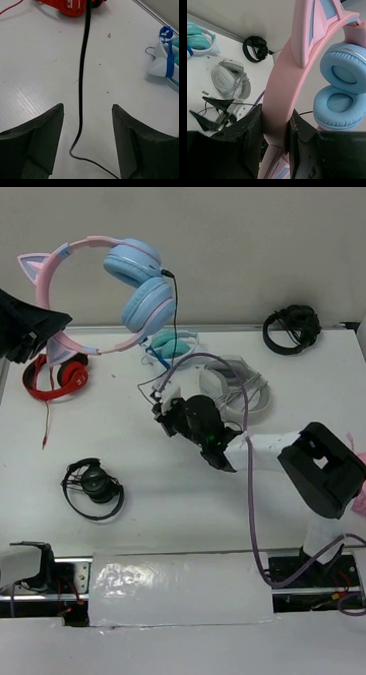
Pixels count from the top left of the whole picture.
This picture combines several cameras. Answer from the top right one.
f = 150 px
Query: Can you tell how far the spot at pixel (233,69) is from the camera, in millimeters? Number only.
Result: 673
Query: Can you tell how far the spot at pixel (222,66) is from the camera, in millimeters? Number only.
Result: 638
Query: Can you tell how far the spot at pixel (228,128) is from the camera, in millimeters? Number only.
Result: 86
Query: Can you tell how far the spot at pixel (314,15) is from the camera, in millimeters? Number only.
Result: 97
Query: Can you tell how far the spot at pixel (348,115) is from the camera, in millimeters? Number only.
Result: 208
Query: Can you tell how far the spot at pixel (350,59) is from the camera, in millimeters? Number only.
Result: 177
